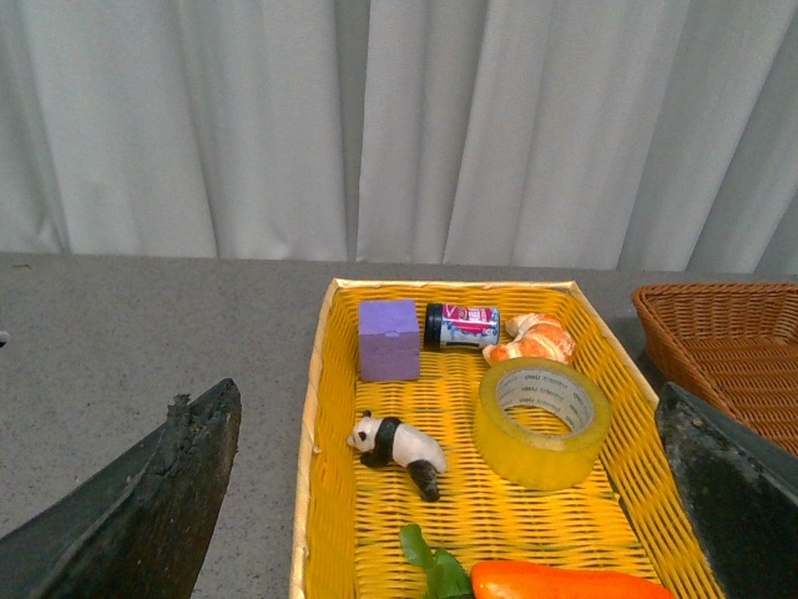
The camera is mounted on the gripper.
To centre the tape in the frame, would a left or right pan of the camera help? right
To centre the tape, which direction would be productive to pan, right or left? right
